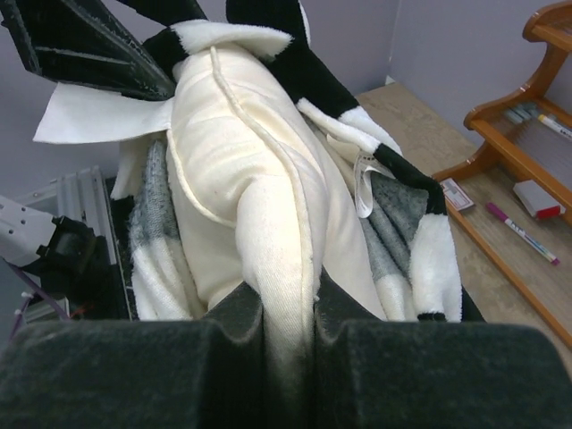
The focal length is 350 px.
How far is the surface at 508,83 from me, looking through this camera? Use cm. Roughly 61.6 cm
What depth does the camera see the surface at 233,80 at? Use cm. Roughly 17.9 cm
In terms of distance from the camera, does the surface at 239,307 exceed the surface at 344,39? No
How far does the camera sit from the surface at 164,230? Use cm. Roughly 17.1 cm
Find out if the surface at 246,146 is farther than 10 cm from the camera Yes
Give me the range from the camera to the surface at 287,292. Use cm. Roughly 9.2 cm
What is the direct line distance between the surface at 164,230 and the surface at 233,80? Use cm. Roughly 8.3 cm
